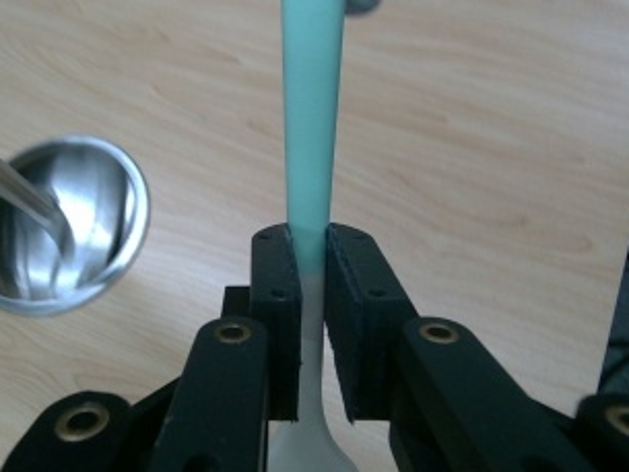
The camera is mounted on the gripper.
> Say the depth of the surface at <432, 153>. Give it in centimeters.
34.2 cm
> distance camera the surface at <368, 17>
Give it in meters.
0.394 m
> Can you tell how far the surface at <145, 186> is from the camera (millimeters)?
332 mm
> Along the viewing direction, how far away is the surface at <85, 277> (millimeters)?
304 mm
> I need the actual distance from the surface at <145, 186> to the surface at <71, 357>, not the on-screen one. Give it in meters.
0.133 m
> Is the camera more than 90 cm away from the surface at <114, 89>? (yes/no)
No
